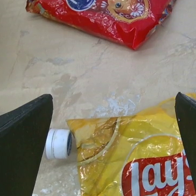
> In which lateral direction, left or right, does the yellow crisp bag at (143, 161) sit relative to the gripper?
Right.
